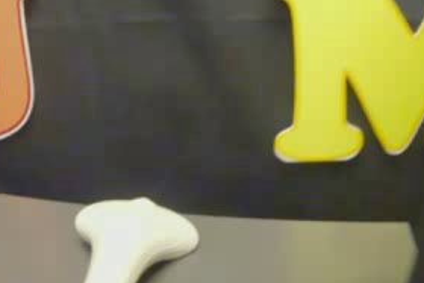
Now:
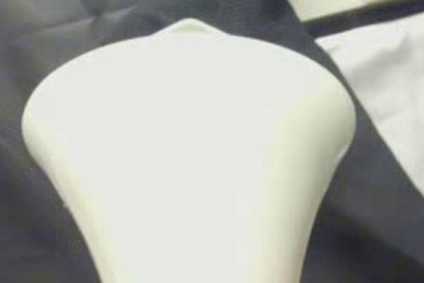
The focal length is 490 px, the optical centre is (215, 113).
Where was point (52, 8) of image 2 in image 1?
out of view
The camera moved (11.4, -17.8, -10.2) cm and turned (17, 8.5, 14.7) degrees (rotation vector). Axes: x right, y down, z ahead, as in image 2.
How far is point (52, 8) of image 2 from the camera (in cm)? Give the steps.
Same point in image 1: out of view, so can't triangulate
Depth by eye: about 73.8 cm
